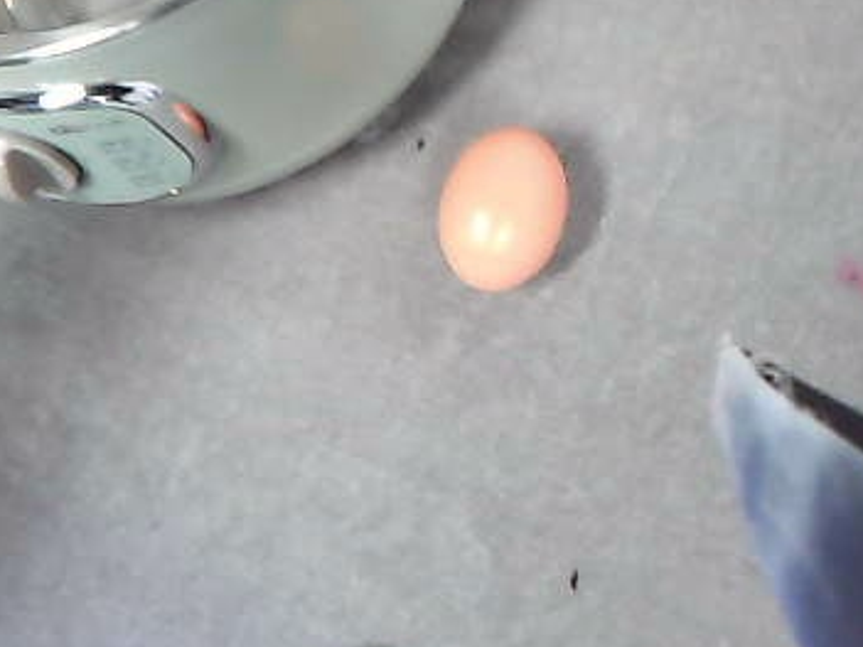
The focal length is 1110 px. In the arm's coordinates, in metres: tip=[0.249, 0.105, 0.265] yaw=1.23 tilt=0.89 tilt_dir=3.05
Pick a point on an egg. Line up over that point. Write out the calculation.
Egg: pixel (502, 198)
Where the gripper would land: (578, 602)
Gap right in the picture ~ -0.010 m
Gap up in the picture ~ 0.119 m
Picture right, in the arm's axes = (cos(yaw), sin(yaw)) = (cos(1.23), sin(1.23)) = (0.334, 0.942)
Picture up, in the arm's axes = (-sin(yaw), cos(yaw)) = (-0.942, 0.334)
Move = gap right * picture right + gap up * picture up = -0.010 * (0.334, 0.942) + 0.119 * (-0.942, 0.334) = (-0.115, 0.030) m
New position = tip + move = (0.249, 0.105) + (-0.115, 0.030) = (0.134, 0.135) m
Distance to move = sqrt((-0.115)**2 + 0.030**2) = 0.119 m
Lined up before the move (within 0.02 m)? 0.119 >= 0.02, so no
